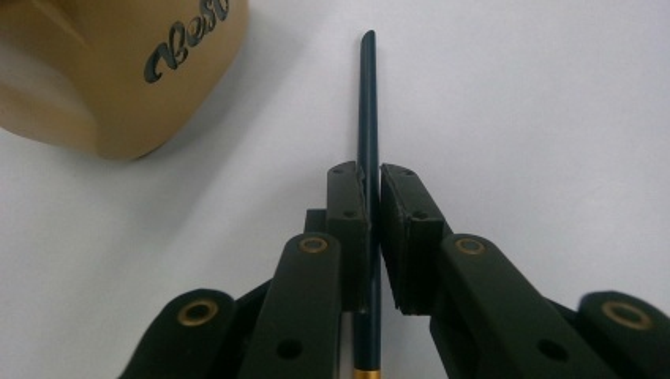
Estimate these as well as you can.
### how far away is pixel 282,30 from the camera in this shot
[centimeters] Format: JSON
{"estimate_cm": 12}

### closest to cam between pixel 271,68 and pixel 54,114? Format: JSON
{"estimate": "pixel 54,114"}

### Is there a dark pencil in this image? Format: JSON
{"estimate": true}

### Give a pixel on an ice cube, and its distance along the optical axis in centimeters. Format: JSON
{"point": null, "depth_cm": null}

